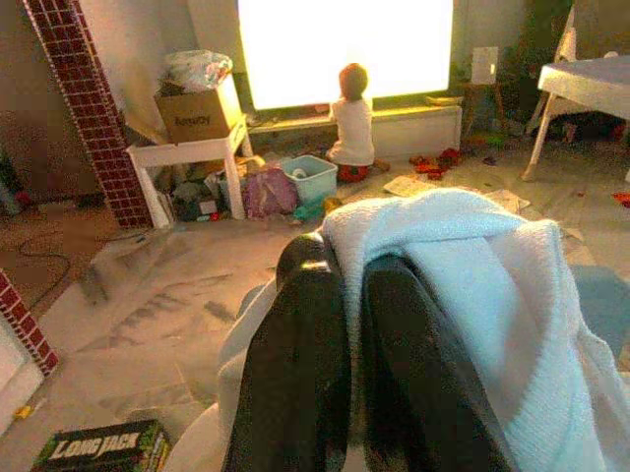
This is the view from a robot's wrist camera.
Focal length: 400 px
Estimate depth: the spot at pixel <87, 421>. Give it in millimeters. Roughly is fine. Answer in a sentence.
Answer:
That's 1003 mm.
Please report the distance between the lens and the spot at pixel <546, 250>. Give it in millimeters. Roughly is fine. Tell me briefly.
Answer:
Roughly 85 mm.
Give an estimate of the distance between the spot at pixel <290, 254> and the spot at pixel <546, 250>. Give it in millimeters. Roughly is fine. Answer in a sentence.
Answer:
The distance is about 55 mm.
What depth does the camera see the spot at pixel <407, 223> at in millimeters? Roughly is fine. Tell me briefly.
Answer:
Roughly 88 mm from the viewpoint.
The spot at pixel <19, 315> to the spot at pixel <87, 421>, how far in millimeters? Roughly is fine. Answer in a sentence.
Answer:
It's about 357 mm.
